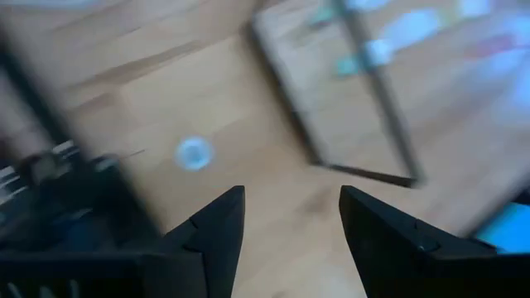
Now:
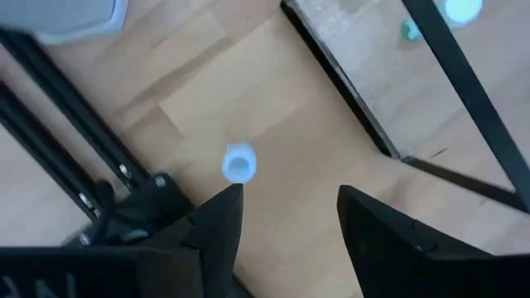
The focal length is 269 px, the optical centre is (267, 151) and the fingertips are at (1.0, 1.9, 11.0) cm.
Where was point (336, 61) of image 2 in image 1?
[284, 80]
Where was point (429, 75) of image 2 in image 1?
[354, 103]
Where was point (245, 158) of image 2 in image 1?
[201, 147]
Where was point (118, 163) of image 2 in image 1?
[61, 139]
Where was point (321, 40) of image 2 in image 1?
[274, 62]
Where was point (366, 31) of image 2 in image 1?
[308, 64]
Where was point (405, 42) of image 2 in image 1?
[337, 76]
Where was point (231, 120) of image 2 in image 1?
[185, 116]
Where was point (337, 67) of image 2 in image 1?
[284, 85]
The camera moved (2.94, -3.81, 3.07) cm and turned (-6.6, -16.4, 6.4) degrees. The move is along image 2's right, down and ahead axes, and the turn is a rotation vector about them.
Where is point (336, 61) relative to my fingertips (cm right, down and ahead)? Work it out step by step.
Same point in image 1: (284, 80)
Lens distortion: small
Corrected for the turn = (284, 80) rotated by (6.6, 16.4, -6.4) degrees = (356, 34)
Disparity in y = 34 - 61 = -27 px
Pixels from centre = 34 - 151 = -117 px
Depth = (focal length · move down - pixels from centre · move ahead) / disparity = (269 · (-3.81) - (-117) · 3.07) / (-27) = (-1024.89 - (-359.19)) / (-27) = -665.7 / (-27) = 24.7 cm
Right of the camera = (x - centre x) · depth / focal length = (336 - 267) · 24.7 / 269 = 6.3 cm
Down from the camera = (y - centre y) · depth / focal length = (61 - 151) · 24.7 / 269 = -8.3 cm
Offset = (right, down, depth) - fingertips = (6.3, -8.3, 24.7) - (1.0, 1.9, 11.0) = (5.3, -10.2, 13.7) cm
If I closed now, would that point be between the fingertips? no
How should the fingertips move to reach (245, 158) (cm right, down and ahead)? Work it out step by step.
Same point in image 1: (201, 147)
Lens distortion: small
Corrected for the turn = (201, 147) rotated by (6.6, 16.4, -6.4) degrees = (277, 119)
Disparity in y = 119 - 158 = -39 px
Pixels from centre = 119 - 151 = -32 px
Depth = (focal length · move down - pixels from centre · move ahead) / disparity = (269 · (-3.81) - (-32) · 3.07) / (-39) = (-1024.89 - (-98.24)) / (-39) = -926.65 / (-39) = 23.8 cm
Right of the camera = (x - centre x) · depth / focal length = (245 - 267) · 23.8 / 269 = -1.9 cm
Down from the camera = (y - centre y) · depth / focal length = (158 - 151) · 23.8 / 269 = 0.6 cm
Offset = (right, down, depth) - fingertips = (-1.9, 0.6, 23.8) - (1.0, 1.9, 11.0) = (-2.9, -1.3, 12.8) cm
If I closed now, would that point be between the fingertips? no
